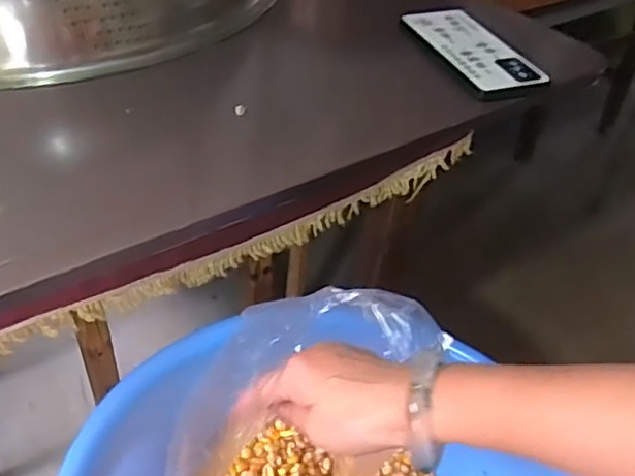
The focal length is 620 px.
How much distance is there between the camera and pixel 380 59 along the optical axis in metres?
1.054

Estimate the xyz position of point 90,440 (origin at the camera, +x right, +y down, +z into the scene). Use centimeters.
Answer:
(-14.9, 13.2, 38.4)

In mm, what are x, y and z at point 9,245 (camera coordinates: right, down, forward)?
(-416, 11, 819)

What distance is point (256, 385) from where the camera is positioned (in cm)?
37.2

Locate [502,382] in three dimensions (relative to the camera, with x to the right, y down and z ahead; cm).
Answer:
(9.7, 7.8, 33.0)

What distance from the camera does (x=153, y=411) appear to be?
1.374ft

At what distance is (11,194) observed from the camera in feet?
2.627

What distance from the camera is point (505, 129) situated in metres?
1.801

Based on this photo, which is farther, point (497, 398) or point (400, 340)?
point (400, 340)

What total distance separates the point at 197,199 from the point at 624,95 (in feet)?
4.818

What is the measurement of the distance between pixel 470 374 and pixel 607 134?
69.58 inches

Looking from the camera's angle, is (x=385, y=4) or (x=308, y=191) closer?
(x=308, y=191)

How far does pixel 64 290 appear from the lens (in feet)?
1.440

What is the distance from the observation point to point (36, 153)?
794 mm

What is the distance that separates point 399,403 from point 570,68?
492 mm

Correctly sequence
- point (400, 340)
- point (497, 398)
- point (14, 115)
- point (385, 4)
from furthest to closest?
point (385, 4), point (14, 115), point (400, 340), point (497, 398)

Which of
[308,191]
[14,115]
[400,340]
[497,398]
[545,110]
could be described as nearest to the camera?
[497,398]

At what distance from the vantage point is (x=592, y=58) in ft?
2.234

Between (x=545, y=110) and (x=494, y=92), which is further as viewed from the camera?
(x=545, y=110)

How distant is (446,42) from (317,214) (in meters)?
0.209

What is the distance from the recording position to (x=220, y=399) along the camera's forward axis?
1.444ft

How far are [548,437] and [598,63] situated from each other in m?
0.475

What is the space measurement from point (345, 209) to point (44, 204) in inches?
17.89
